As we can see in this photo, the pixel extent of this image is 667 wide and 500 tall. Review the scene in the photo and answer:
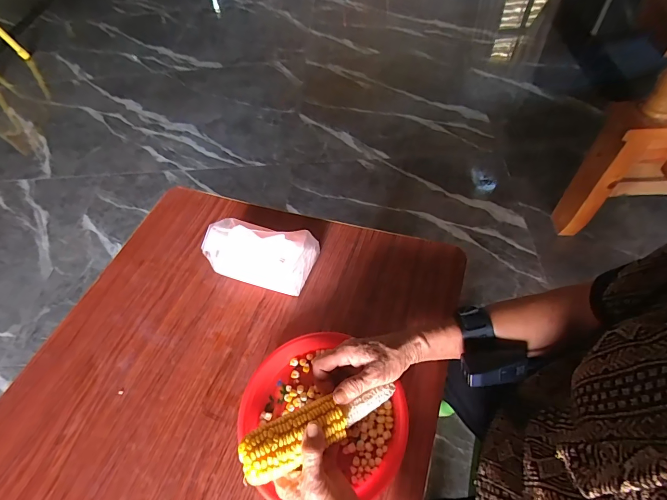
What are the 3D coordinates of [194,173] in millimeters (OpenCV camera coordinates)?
(-615, -340, 1583)

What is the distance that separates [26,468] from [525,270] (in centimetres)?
120.2

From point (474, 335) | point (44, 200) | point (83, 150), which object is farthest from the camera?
point (83, 150)

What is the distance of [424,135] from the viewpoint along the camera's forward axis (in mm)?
1694

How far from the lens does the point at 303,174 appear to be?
1530mm

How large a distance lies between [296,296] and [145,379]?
0.244 meters

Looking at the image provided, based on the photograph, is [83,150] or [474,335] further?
[83,150]

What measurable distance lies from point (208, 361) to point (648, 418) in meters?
0.484

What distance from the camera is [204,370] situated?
51.2 cm

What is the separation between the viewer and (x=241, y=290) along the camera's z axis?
0.585 meters

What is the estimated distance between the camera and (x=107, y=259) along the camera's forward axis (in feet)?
4.291

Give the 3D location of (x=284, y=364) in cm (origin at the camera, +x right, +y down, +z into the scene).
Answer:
(-6.7, 15.9, 49.6)

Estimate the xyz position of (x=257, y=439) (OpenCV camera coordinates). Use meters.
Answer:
(-0.077, 0.190, 0.358)

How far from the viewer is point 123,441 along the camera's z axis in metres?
0.467

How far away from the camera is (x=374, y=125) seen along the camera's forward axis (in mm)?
1746

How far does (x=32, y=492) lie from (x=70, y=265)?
3.521 ft

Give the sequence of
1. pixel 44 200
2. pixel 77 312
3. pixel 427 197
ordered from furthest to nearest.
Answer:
pixel 44 200 → pixel 427 197 → pixel 77 312

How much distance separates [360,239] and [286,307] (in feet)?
0.565

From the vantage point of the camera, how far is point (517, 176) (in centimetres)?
158.3

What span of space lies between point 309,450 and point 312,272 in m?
0.287

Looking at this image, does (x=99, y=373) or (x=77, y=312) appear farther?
(x=77, y=312)

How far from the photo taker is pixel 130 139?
71.99 inches

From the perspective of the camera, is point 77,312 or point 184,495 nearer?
point 184,495
